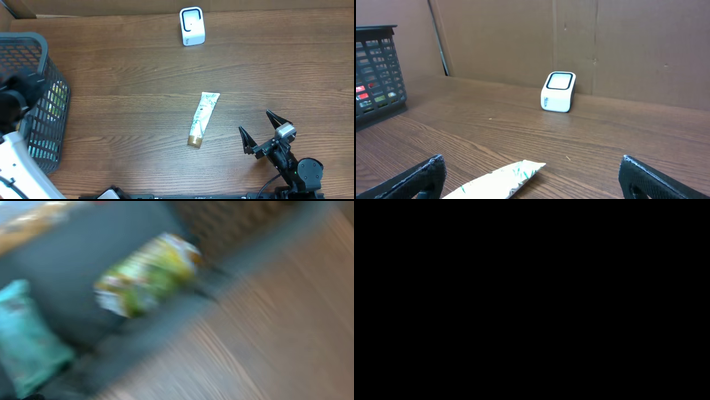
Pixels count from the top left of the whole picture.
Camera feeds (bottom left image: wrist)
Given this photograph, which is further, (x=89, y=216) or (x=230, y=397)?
(x=230, y=397)

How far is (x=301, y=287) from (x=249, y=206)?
29.2cm

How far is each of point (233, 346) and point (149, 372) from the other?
0.471 feet

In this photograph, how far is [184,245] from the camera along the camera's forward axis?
1.326 ft

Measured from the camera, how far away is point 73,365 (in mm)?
374

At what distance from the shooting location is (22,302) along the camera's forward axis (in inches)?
14.33

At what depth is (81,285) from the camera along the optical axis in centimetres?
40.7

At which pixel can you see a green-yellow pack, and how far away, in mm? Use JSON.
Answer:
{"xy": [146, 273], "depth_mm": 390}

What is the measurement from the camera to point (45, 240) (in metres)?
0.41

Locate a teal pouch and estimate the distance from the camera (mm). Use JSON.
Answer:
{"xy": [12, 344], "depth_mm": 354}

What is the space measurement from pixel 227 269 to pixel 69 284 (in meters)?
0.28

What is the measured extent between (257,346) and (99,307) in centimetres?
26.3

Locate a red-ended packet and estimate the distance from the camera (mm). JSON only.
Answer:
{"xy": [8, 206], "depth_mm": 348}

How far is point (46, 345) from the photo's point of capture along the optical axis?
1.176 ft

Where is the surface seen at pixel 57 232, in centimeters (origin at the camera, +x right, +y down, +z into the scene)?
(-16.4, -9.4, 41.2)

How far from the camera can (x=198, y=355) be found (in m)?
0.46

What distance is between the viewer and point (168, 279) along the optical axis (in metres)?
0.39

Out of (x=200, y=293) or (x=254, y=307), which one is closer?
(x=200, y=293)

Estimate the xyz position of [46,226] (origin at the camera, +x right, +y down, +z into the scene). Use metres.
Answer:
(-0.170, -0.097, 0.391)

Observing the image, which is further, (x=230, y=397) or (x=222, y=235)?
(x=230, y=397)
